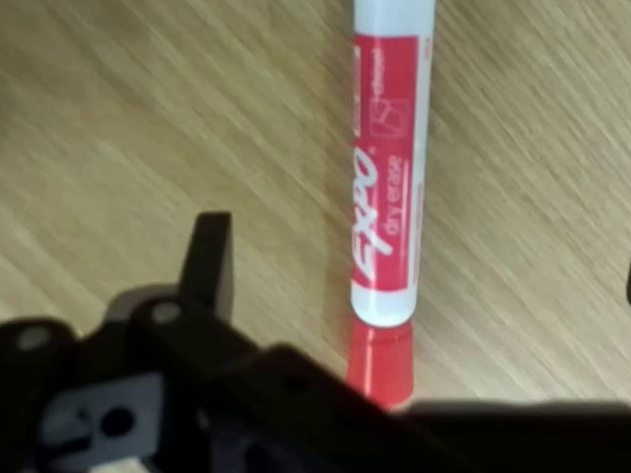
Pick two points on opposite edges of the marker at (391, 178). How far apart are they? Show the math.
True size ~ 1.6 cm
Opposite edges: (354, 178), (423, 179)
Size in the image = sqrt((423 - 354)**2 + (179 - 178)**2) = 69 px
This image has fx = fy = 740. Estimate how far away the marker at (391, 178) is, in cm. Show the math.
Depth = focal length * true size / size in the image = 740 * 1.6 / 69 = 17.2 cm
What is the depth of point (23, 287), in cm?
19.1
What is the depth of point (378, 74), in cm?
16.4
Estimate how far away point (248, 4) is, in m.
0.173
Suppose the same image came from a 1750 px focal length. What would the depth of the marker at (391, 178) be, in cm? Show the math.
Depth = focal length * true size / size in the image = 1750 * 1.6 / 69 = 40.6 cm
